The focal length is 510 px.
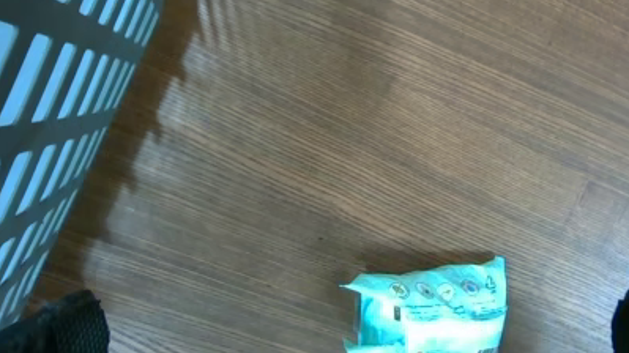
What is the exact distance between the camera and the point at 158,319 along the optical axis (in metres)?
0.344

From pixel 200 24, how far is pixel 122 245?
0.483 feet

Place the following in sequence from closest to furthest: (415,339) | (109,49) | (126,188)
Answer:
(109,49) → (415,339) → (126,188)

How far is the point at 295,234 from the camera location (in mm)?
345

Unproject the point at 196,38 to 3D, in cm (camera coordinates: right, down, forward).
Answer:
(-7.4, -8.7, 32.4)

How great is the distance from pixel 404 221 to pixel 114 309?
194 millimetres

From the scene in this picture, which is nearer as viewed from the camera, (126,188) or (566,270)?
(126,188)

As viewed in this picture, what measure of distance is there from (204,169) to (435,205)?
0.512ft

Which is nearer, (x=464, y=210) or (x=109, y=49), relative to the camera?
(x=109, y=49)

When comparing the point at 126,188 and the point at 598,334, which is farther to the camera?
the point at 598,334

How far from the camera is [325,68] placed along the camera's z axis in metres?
0.333

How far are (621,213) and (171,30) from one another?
13.44 inches

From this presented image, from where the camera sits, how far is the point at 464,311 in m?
0.322

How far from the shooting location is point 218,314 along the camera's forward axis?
1.139 ft

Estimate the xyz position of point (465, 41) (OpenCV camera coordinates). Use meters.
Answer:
(0.104, -0.093, 0.338)

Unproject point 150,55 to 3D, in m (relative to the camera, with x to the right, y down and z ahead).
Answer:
(-0.101, -0.076, 0.324)

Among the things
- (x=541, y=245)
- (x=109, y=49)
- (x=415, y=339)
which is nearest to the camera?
(x=109, y=49)

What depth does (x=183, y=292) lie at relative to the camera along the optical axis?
34.4 centimetres

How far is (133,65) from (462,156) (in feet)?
0.716

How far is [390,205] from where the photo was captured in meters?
0.347

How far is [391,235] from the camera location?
1.147ft

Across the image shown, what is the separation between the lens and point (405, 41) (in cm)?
33.5

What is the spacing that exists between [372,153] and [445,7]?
111mm
